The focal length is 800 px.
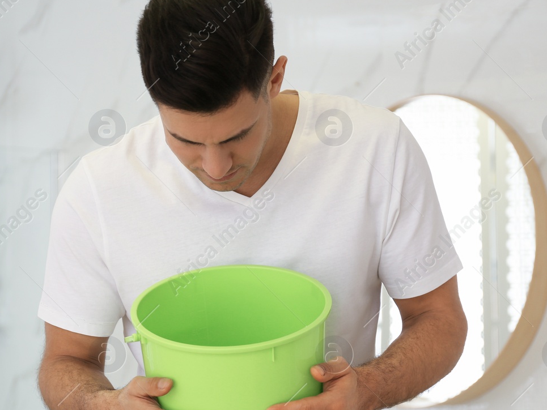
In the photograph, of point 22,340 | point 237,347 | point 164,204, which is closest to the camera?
point 237,347

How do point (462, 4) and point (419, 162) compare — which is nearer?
point (419, 162)

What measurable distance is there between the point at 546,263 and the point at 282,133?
0.90 m

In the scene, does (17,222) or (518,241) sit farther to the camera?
(17,222)

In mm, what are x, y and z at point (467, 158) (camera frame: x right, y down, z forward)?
(433, -104, 1829)

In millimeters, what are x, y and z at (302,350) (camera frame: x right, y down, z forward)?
(28, 142, 782)

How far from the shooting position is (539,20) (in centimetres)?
174

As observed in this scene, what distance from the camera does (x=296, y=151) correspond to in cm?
100

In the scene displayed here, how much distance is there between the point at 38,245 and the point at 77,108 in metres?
0.45

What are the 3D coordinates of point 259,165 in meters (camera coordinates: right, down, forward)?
(-0.02, -0.05, 1.01)

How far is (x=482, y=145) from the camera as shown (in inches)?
70.9

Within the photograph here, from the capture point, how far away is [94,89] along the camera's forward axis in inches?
95.8

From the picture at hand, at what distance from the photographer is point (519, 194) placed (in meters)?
1.76

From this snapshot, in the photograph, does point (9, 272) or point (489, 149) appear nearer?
point (489, 149)

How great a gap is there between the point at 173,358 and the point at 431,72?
1.27 m

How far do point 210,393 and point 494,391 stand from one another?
1139 mm

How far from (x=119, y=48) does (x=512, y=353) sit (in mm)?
1410

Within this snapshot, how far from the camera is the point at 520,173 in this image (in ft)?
5.76

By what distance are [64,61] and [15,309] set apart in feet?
2.61

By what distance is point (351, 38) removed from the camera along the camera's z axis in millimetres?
1987

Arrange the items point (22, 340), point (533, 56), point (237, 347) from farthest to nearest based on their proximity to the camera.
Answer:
point (22, 340) > point (533, 56) > point (237, 347)

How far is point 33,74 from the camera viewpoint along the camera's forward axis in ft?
8.48

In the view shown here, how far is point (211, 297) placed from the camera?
3.11 ft
